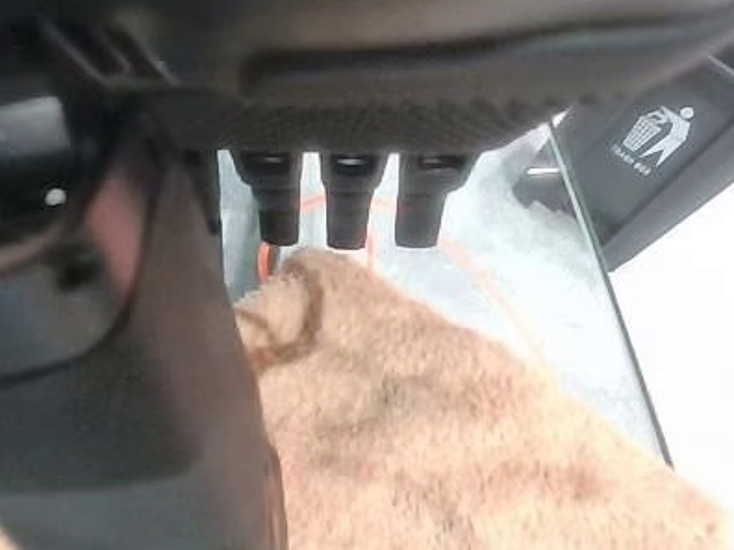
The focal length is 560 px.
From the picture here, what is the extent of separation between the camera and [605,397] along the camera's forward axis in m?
0.274

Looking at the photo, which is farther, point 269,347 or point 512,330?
point 512,330

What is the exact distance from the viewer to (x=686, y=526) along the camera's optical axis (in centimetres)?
18.4

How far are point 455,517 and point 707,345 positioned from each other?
90.4 centimetres

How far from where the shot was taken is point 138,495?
6.5 cm

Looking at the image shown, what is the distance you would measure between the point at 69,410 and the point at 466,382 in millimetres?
148

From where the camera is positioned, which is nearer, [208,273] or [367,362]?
[208,273]

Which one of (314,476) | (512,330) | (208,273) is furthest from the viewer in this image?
(512,330)

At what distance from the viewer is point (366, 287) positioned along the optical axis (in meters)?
0.203

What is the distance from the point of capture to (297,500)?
16.0cm

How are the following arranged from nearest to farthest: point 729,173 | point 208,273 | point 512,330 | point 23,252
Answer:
point 23,252 → point 208,273 → point 512,330 → point 729,173

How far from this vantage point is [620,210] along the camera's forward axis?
0.800 metres

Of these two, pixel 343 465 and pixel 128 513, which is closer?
pixel 128 513

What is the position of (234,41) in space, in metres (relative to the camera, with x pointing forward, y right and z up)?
(0.054, -0.013, 0.023)

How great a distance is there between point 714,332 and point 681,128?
1.155ft

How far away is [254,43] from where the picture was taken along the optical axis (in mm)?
54

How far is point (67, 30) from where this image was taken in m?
0.051

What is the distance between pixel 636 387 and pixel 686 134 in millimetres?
624

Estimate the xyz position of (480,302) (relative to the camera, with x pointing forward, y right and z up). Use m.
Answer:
(0.291, 0.056, -0.014)

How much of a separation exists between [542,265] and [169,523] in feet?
0.912

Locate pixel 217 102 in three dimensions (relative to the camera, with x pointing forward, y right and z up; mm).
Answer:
(62, -17, 19)

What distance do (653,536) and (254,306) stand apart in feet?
0.475

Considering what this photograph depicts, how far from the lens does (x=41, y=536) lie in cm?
6.5
